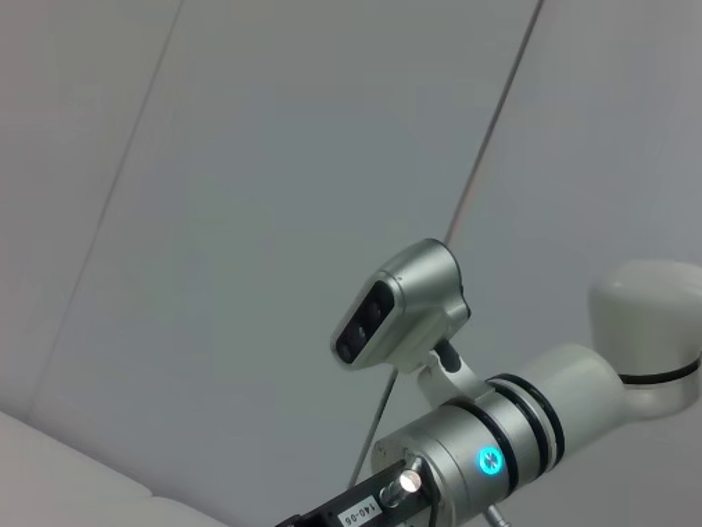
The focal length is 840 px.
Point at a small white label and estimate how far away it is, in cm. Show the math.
Pixel: (365, 509)
Opposite edges: (343, 524), (376, 504)
Apparent size = √((376 − 343)² + (524 − 504)²) = 39 px
True size ≈ 2.1 cm
Depth = focal length × true size / apparent size = 840 × 2.1 / 39 = 45.2 cm
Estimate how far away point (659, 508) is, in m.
0.764
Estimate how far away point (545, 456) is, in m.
0.478
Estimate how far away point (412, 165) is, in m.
0.872
